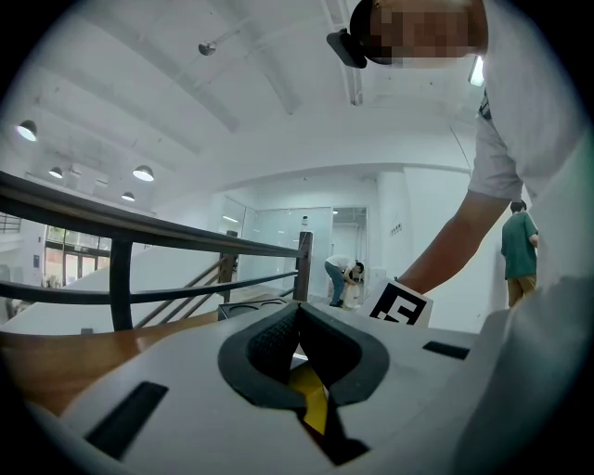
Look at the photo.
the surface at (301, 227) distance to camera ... 4.28 metres.
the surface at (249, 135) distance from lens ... 2.75 metres.
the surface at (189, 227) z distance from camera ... 0.42 metres.
